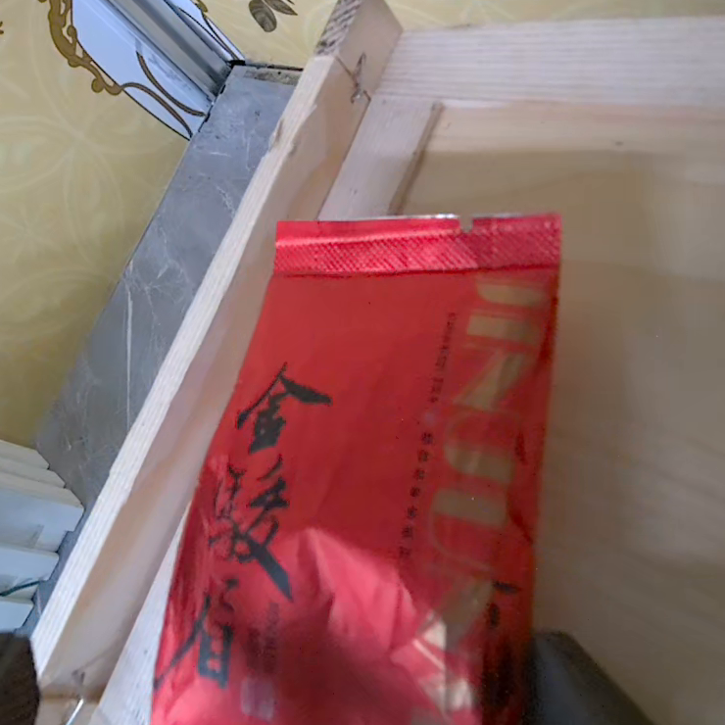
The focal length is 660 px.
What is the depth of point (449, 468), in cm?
9.1
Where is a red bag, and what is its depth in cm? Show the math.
Location: (407, 327)
Endpoints: (187, 521), (532, 565)
Span in pixels = √((532 - 187)² + (565 - 521)²) = 348 px
Physical span ≈ 5.3 cm
Depth = focal length · physical span / span in pixels = 660 · 5.3 / 348 = 10.1 cm
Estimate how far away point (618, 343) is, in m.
0.110
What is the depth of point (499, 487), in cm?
8.7
